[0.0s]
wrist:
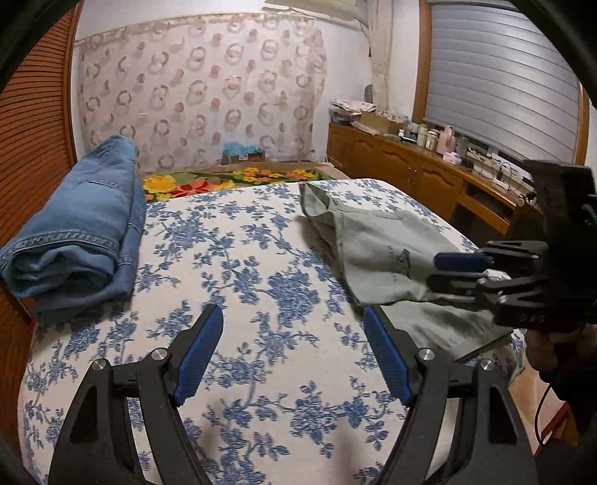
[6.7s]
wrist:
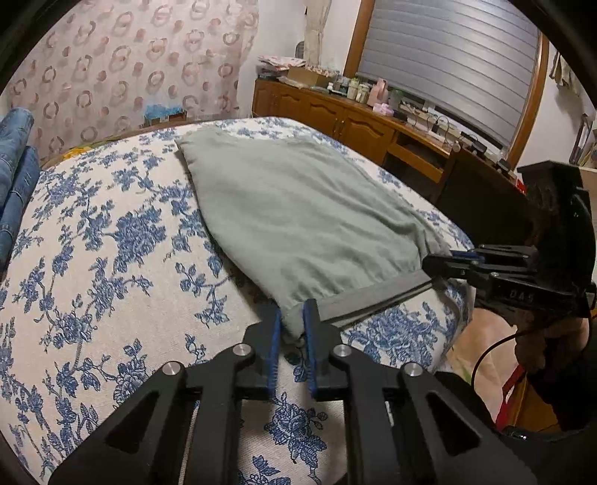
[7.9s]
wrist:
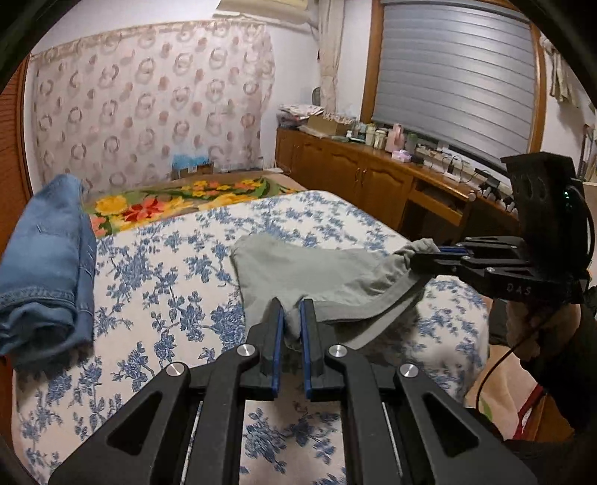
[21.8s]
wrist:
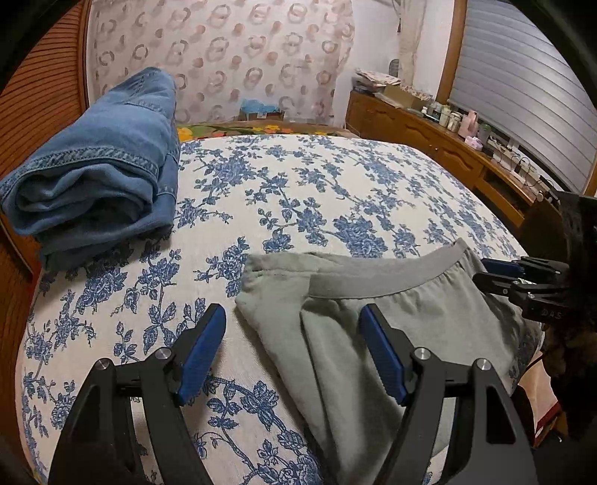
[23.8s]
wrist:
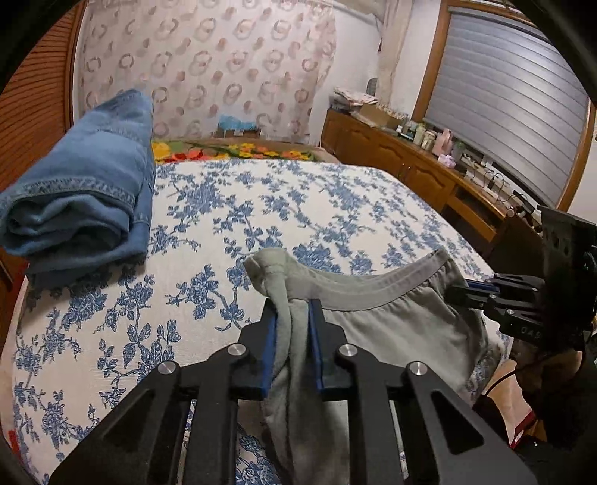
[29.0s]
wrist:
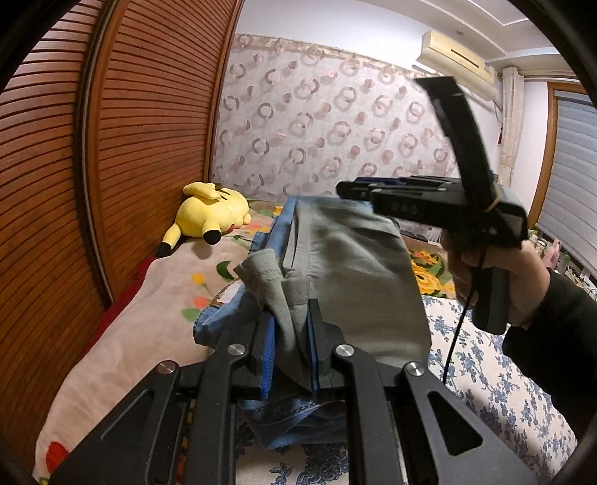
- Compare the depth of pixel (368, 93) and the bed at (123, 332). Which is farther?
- pixel (368, 93)
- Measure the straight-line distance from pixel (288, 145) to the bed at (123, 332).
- 1741 millimetres
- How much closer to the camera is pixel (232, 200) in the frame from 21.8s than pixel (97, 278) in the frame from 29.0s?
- 238 millimetres
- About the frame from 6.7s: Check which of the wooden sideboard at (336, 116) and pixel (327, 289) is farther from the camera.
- the wooden sideboard at (336, 116)
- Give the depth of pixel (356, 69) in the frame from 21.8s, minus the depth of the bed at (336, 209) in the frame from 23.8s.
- 1245 millimetres
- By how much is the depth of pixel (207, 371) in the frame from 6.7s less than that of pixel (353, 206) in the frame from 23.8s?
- 269 millimetres
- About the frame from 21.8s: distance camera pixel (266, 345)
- 116 millimetres
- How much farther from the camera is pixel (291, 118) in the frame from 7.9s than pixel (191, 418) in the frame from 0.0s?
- 1716 millimetres
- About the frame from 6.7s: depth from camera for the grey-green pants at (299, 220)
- 173 millimetres
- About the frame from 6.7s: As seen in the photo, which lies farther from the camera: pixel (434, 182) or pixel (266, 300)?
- pixel (434, 182)
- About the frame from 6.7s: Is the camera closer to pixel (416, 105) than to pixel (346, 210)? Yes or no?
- no
